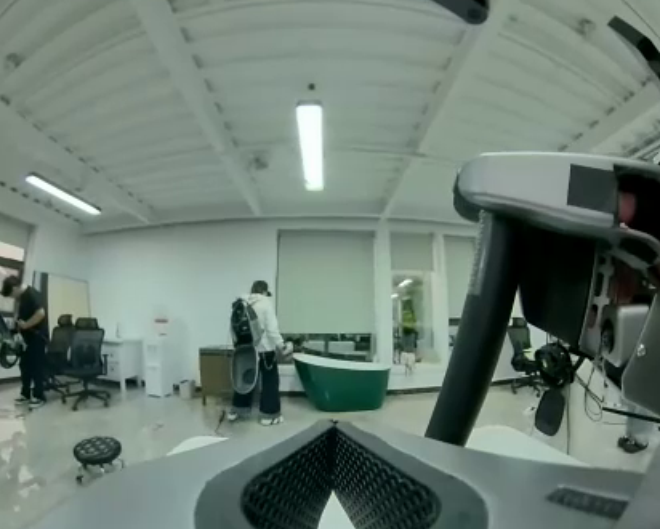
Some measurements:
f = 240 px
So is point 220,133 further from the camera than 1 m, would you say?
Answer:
Yes.
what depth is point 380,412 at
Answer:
2.57 m.
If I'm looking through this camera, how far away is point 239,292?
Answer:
3.62 m.
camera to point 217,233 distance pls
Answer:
3.84 m.
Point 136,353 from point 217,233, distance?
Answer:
2.39 m.
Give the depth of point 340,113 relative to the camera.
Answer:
2.11 m.
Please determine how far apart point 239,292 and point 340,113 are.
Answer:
2.80 m.
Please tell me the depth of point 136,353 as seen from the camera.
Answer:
3.13 m.
